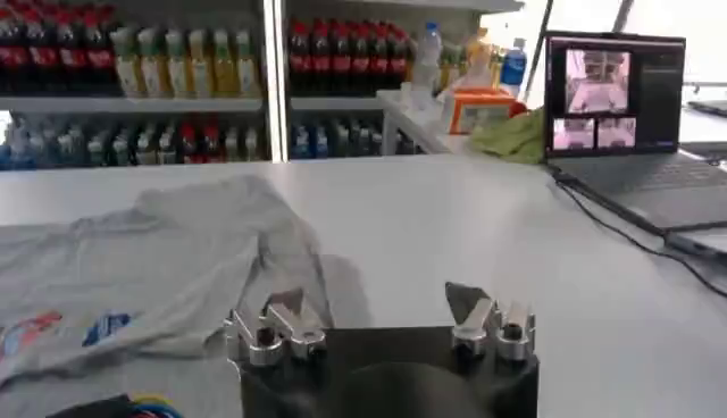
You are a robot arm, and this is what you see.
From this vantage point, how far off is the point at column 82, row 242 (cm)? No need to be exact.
approx. 42 cm

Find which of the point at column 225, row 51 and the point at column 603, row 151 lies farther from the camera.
the point at column 225, row 51

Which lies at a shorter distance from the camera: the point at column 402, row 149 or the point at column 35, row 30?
the point at column 35, row 30

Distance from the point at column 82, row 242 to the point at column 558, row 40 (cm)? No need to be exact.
approx. 82 cm

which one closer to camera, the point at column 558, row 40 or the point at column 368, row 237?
the point at column 368, row 237

